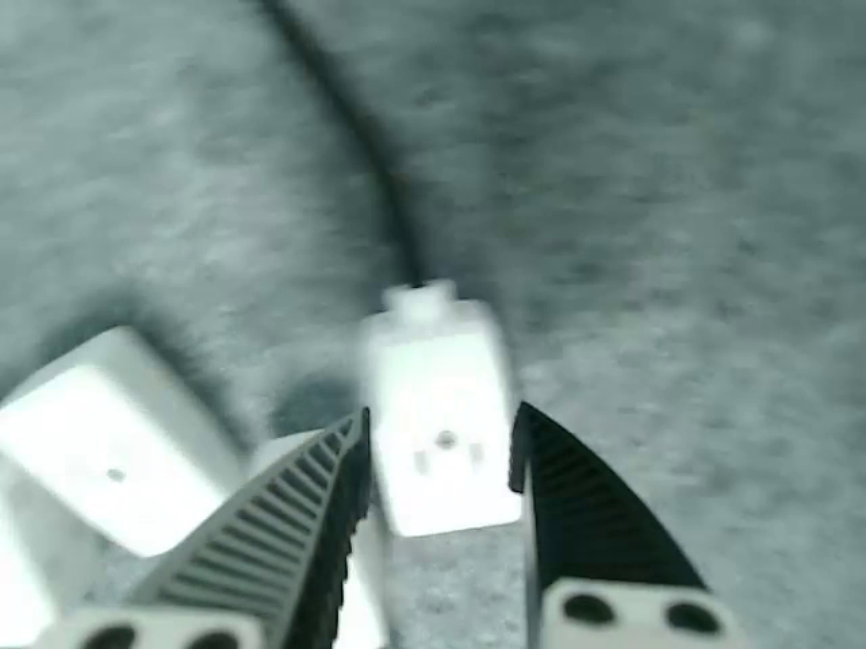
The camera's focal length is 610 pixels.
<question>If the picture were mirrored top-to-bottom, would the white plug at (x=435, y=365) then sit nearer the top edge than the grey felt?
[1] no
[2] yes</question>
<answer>2</answer>
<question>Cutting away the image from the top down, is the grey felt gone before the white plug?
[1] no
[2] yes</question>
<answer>2</answer>
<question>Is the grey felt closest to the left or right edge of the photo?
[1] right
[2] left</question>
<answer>1</answer>
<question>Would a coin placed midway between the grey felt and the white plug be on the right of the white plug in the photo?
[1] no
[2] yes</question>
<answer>2</answer>
